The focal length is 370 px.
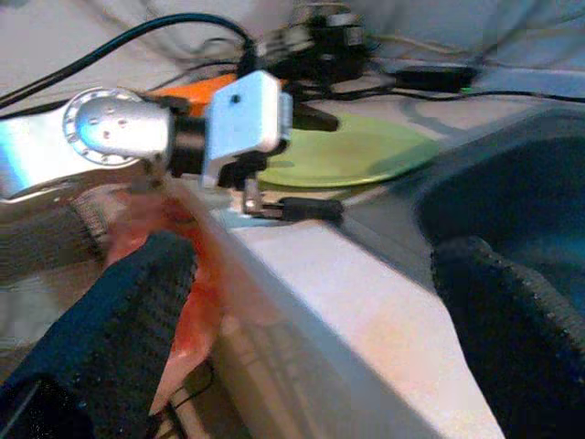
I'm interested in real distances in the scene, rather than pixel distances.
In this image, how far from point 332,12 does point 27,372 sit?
91.8 cm

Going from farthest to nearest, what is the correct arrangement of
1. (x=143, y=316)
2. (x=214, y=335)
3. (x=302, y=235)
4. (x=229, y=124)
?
1. (x=214, y=335)
2. (x=302, y=235)
3. (x=229, y=124)
4. (x=143, y=316)

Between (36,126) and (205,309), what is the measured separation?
0.365 meters

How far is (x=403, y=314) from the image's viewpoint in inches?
8.72

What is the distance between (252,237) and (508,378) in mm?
256

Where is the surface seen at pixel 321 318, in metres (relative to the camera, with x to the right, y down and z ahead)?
(0.017, 0.065, 0.228)

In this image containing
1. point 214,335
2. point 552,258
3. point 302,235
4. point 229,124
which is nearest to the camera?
point 229,124

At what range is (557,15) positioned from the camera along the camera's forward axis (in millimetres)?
499

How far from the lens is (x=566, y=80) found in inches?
20.34

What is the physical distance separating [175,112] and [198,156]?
3.6cm

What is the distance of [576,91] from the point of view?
0.508 m

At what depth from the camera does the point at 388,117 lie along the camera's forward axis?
546 millimetres

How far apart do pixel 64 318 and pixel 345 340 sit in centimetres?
17.3

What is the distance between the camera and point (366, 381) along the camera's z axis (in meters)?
0.193

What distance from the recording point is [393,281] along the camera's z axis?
247mm

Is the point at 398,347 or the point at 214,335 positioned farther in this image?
the point at 214,335

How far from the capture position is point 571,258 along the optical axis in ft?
1.522

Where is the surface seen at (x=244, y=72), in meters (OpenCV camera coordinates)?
(-0.036, -0.103, 0.268)

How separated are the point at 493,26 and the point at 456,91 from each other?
10.2 centimetres

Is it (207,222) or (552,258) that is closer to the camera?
(207,222)

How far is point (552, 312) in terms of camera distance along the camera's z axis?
63 millimetres

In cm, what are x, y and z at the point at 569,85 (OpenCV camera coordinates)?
(38.8, -18.0, 51.5)
